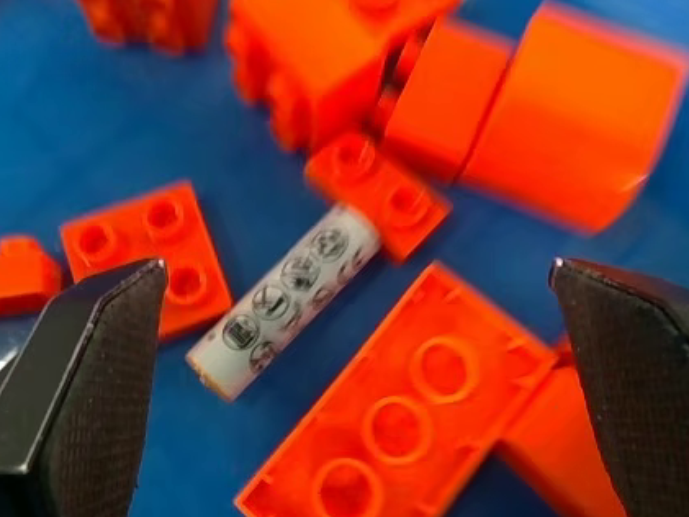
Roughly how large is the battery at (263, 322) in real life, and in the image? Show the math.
Actual size ≈ 4.7 cm
Edge pixels: (204, 382), (366, 220)
Size in the image = √((366 − 204)² + (382 − 220)²) = 229 px
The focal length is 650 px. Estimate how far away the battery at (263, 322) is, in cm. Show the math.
Depth = focal length × actual size ÷ size in the image = 650 × 4.7 ÷ 229 = 13.3 cm
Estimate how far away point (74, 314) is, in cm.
7.4
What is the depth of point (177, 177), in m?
0.150
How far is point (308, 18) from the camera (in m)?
0.132
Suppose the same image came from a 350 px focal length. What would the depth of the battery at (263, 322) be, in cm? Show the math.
Depth = focal length × actual size ÷ size in the image = 350 × 4.7 ÷ 229 = 7.2 cm
